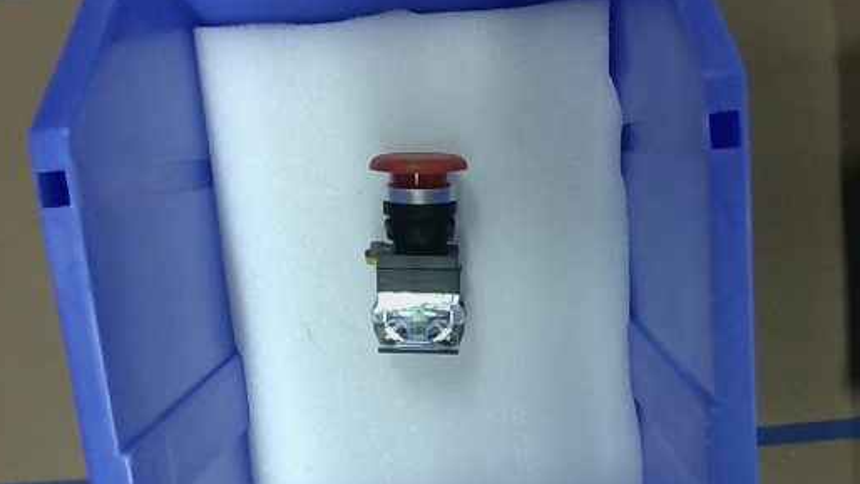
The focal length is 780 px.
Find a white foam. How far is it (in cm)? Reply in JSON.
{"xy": [477, 471], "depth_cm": 34.4}
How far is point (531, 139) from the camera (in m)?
0.322
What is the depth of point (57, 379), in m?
0.370
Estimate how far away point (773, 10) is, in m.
0.344
